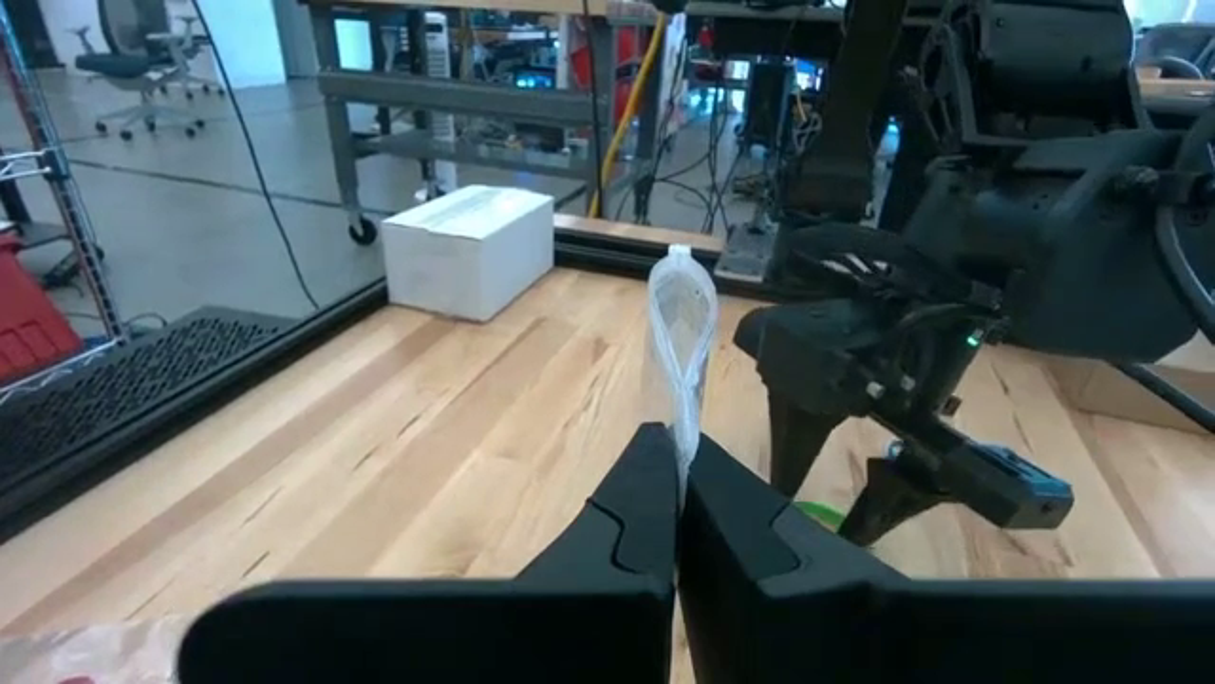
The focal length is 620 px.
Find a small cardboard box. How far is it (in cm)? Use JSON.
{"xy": [469, 240], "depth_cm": 52.3}
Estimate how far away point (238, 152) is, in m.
4.179
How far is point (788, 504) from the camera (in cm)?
7.4
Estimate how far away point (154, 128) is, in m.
4.613
